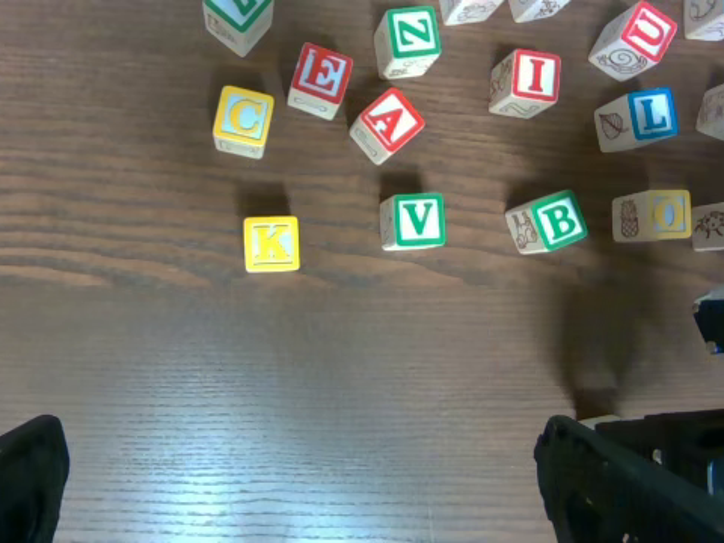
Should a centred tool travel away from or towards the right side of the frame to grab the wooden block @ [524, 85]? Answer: towards
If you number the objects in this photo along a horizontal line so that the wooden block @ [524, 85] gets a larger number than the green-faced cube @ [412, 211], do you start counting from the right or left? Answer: left
